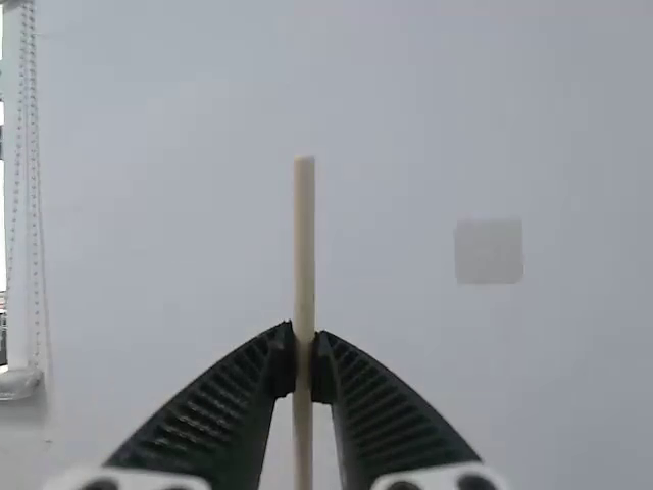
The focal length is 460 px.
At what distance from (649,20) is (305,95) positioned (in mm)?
272

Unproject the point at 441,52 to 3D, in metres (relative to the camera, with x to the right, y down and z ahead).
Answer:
(0.100, -0.158, 0.390)

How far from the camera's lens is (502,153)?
378 mm

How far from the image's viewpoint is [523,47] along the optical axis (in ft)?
1.222

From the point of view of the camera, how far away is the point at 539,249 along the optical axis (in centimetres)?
36.8

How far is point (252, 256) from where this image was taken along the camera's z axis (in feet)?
1.463

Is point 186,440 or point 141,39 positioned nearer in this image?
point 186,440

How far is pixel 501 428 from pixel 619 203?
0.658 feet

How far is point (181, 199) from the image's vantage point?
1.530ft

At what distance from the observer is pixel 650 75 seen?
13.32 inches

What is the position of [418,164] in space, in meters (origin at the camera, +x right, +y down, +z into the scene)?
(0.083, -0.065, 0.396)

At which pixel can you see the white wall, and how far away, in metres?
[458, 103], 0.386 metres

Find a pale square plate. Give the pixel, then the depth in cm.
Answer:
(490,251), 37.8 cm

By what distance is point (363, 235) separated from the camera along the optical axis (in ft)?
1.352

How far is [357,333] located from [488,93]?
232 mm

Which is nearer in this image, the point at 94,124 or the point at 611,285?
the point at 611,285

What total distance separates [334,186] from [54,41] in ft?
1.168

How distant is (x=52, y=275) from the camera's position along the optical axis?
0.510 meters

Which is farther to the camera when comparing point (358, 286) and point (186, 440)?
point (358, 286)
